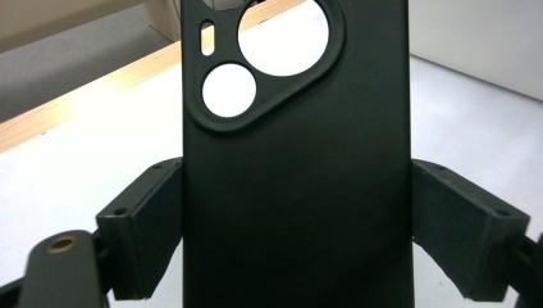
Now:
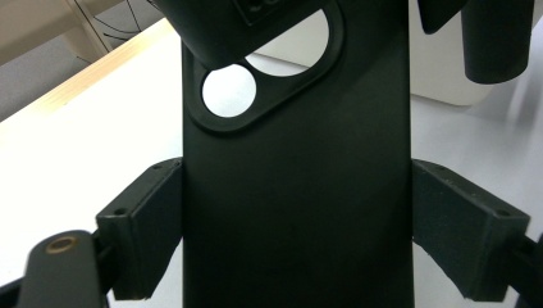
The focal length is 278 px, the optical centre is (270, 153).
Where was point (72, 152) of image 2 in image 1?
[209, 94]
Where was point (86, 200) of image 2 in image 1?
hidden
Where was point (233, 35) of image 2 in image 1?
moved
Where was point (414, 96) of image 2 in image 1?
[535, 101]
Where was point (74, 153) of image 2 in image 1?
[211, 96]
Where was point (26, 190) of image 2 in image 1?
[174, 117]
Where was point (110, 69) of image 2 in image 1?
hidden
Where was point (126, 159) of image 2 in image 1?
hidden
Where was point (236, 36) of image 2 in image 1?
moved
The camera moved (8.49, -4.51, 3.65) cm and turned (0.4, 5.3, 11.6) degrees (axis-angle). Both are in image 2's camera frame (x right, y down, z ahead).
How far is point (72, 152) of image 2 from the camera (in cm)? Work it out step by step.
Match in image 1: (209, 94)
Lens distortion: small
Corrected for the turn = (209, 94) rotated by (-0.4, -5.3, -11.6) degrees = (171, 111)
Disparity in x = 171 − 72 = 99 px
Pixels from centre = 171 − 270 = -99 px
Depth = (focal length × move right − pixels from centre × move ahead) / disparity = (278 × 8.49 − (-99) × 3.65) / 99 = (2360.22 − (-361.35)) / 99 = 2721.57 / 99 = 27.5 cm
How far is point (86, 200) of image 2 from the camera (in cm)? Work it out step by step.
Match in image 1: hidden, so can't triangulate
Depth by eye ≈ 22.9 cm
